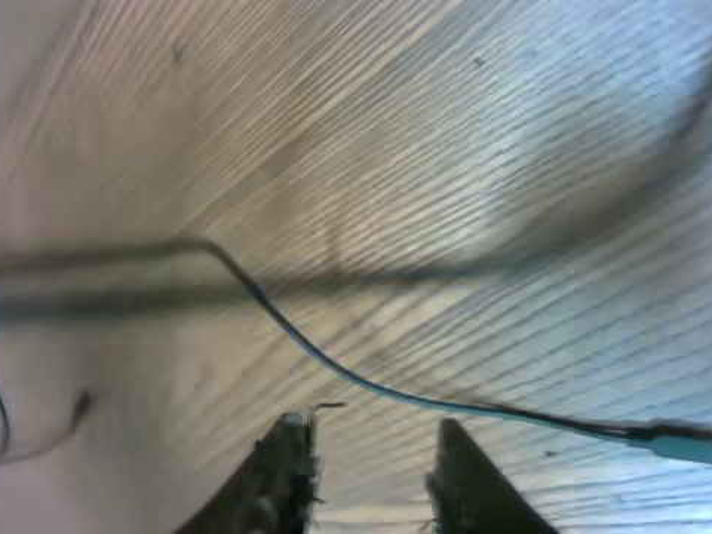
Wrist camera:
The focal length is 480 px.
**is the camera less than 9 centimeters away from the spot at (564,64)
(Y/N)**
N

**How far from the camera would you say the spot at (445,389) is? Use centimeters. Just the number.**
25.5

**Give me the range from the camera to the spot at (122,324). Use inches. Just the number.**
14.9

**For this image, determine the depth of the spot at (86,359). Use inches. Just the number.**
16.2

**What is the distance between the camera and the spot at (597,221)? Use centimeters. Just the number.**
20.2

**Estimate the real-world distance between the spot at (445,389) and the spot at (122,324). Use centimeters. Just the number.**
25.9

